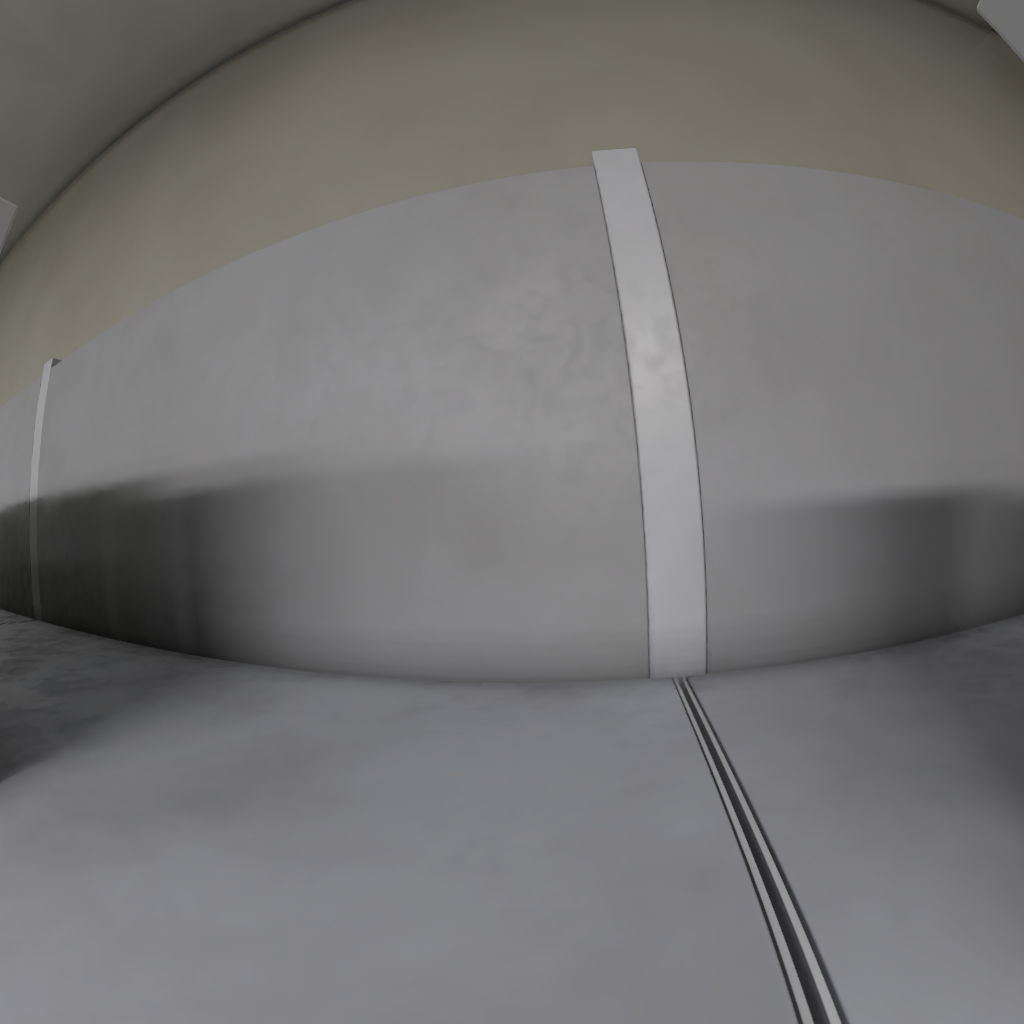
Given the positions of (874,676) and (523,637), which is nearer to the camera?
(874,676)

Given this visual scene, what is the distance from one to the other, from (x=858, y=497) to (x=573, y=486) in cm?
20.6

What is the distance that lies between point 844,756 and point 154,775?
29.5 centimetres

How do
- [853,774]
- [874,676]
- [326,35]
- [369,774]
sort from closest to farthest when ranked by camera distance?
1. [853,774]
2. [369,774]
3. [874,676]
4. [326,35]

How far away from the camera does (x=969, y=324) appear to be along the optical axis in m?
0.246

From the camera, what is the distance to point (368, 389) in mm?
344

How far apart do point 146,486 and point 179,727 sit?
1.034 feet

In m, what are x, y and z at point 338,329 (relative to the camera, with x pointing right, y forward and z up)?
(-0.143, 0.353, 0.151)

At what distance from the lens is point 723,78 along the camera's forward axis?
34.1cm

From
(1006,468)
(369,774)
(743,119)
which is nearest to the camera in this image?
(369,774)

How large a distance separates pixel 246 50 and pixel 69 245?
563 millimetres

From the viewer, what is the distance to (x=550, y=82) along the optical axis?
0.381 meters

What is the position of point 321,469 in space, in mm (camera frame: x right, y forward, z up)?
(-149, 349, 33)

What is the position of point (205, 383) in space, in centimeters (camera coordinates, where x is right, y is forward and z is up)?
(-29.9, 38.3, 12.5)

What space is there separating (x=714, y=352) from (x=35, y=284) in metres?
1.403

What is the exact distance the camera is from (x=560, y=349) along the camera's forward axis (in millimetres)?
316

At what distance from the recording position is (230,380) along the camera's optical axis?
375 mm

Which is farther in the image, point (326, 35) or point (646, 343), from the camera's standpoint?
point (326, 35)

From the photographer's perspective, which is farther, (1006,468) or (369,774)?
(1006,468)

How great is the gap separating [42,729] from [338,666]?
229mm

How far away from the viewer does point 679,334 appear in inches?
11.82

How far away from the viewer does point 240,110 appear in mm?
487

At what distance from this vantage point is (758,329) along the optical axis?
0.944 feet
